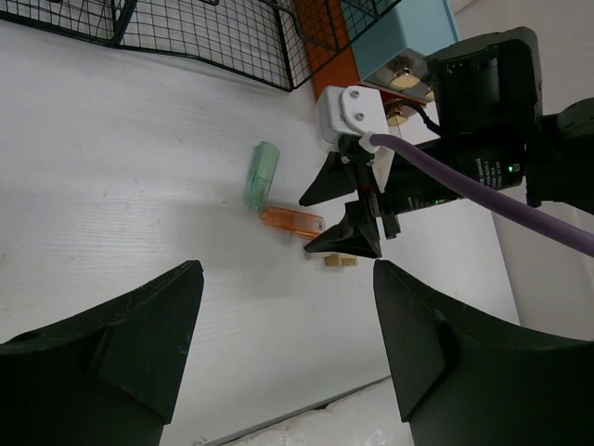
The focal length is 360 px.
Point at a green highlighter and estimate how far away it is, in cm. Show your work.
Location: (266, 155)
Edge pixels: (250, 173), (272, 180)
Size in pixels = sqrt((272 - 250)^2 + (180 - 173)^2) = 23 px
Real size ≈ 2.5 cm
Depth = focal length * real size / size in pixels = 360 * 2.5 / 23 = 39.1 cm
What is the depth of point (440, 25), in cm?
47.4
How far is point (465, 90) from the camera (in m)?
0.257
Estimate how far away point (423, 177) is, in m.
0.292
